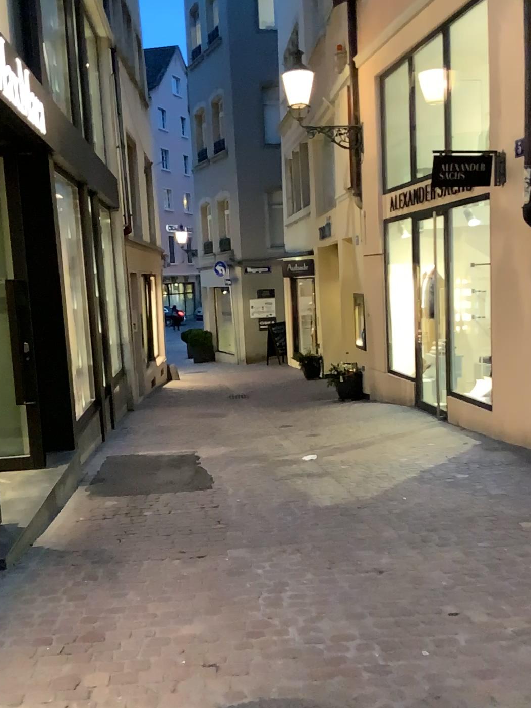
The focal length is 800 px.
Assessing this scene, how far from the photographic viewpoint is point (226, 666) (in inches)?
118

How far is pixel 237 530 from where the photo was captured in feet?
16.2

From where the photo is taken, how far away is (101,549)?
15.0ft

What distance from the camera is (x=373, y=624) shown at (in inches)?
132

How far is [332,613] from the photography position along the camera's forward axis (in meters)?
3.50

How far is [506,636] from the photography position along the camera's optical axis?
10.4ft

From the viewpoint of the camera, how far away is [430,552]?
4.32 meters

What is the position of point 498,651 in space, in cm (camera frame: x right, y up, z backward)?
(89, -114, -302)

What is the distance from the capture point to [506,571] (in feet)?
12.9

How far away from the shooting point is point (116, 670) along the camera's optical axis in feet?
9.83
